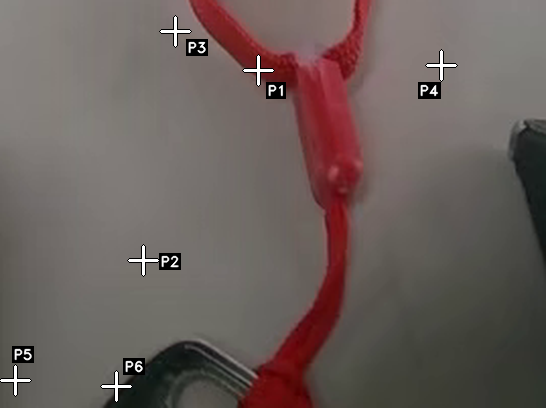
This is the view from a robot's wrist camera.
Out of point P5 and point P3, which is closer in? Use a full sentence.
Looking at point P5 and point P3, what sits nearer the lens is point P5.
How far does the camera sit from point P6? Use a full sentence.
Point P6 lies at roughly 92mm from the camera.
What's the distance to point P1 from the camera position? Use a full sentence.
The z-distance from the camera to point P1 is 108mm.
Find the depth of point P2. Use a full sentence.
The camera sees point P2 at a depth of 99mm.
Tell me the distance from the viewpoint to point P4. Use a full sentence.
The estimated depth of point P4 from the camera is 113mm.
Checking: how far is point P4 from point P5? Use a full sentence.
A straight line from point P4 to point P5 would be 69mm long.
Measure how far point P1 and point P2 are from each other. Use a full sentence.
Between point P1 and point P2, the distance is 30mm.
